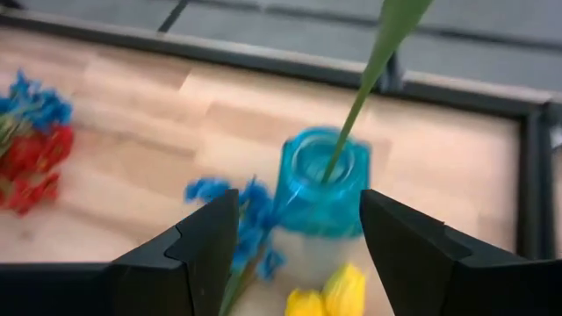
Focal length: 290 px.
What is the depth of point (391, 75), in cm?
31.3
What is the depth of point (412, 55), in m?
1.342
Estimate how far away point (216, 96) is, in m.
0.366
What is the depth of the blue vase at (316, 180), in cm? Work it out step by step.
Real span ≈ 5.2 cm
Endpoints: (279, 175), (363, 188)
Span in the image = √((363 − 279)² + (188 − 175)²) = 85 px
Depth = focal length × real span ÷ span in the image = 290 × 5.2 ÷ 85 = 17.7 cm
